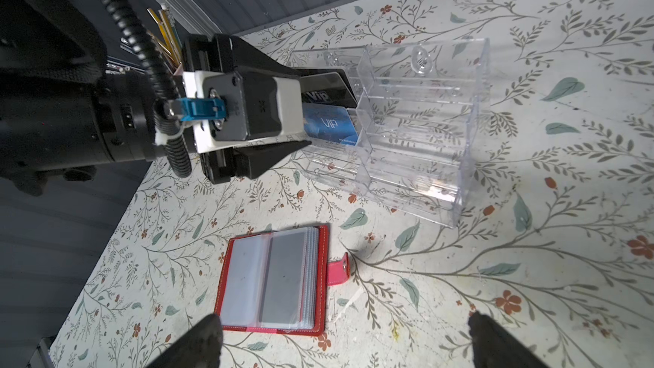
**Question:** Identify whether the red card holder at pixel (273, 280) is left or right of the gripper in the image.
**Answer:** Left

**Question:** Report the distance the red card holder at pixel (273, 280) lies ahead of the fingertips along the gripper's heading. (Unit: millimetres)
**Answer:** 142 mm

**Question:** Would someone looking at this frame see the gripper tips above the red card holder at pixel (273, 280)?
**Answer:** No

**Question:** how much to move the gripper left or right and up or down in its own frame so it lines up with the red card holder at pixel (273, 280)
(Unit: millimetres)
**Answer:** Left 86 mm, down 123 mm

